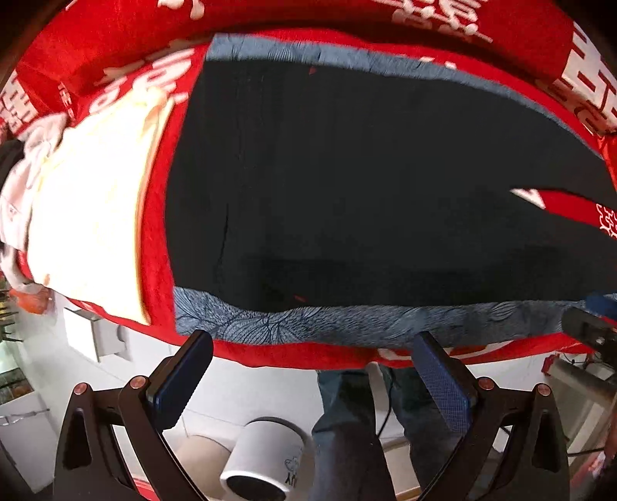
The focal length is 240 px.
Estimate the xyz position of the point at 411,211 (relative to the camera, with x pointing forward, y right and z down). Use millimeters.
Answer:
(178, 82, -41)

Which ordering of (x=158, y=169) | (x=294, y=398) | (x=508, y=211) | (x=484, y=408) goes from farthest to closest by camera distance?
(x=294, y=398)
(x=158, y=169)
(x=508, y=211)
(x=484, y=408)

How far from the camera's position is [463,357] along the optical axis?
212 mm

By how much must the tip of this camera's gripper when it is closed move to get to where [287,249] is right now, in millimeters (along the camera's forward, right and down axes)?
(47, -17, -44)

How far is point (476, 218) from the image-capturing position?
17.6 cm

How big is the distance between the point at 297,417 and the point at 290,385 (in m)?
0.14

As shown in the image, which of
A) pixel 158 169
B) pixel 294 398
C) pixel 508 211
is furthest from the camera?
pixel 294 398

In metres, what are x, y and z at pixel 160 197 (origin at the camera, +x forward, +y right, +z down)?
(0.211, -0.160, -0.069)

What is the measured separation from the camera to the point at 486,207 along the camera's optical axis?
176mm

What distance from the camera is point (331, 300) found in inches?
7.47

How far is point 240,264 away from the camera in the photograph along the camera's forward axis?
0.18 meters

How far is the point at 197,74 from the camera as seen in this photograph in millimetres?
234

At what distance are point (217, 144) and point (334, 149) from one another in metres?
0.11

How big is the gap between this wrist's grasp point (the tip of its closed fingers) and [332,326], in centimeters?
7.3

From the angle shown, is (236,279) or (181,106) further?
(181,106)

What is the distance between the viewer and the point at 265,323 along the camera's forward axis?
0.652ft

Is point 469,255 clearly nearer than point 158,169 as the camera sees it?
Yes

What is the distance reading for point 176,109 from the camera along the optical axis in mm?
224

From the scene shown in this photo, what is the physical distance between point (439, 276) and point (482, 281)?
5.0cm

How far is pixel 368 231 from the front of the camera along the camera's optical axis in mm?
177

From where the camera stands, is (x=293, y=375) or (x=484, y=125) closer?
(x=484, y=125)

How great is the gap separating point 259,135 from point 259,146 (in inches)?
0.49

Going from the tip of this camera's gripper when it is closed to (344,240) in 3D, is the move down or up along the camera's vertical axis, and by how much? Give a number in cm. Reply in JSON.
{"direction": "up", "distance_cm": 5.1}

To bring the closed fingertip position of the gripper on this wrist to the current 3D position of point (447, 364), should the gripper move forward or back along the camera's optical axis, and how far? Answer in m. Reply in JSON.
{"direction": "back", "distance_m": 0.054}

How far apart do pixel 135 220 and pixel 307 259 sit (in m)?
0.20

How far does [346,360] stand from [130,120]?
416 mm

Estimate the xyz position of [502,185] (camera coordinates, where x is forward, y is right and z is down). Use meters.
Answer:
(0.177, 0.198, -0.079)
